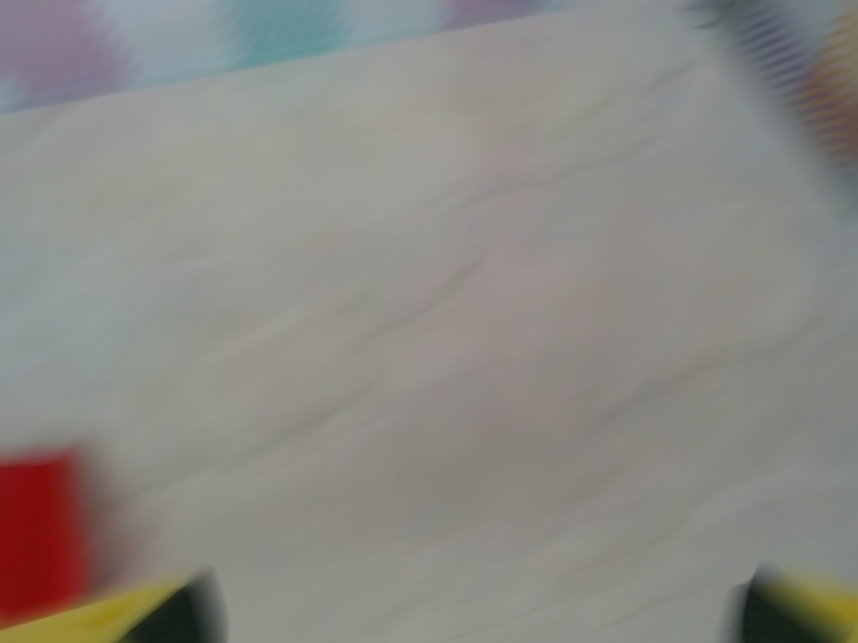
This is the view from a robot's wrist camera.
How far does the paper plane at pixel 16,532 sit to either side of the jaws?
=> 211 mm left.
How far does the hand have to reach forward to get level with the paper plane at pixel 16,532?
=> Roughly 155 mm.
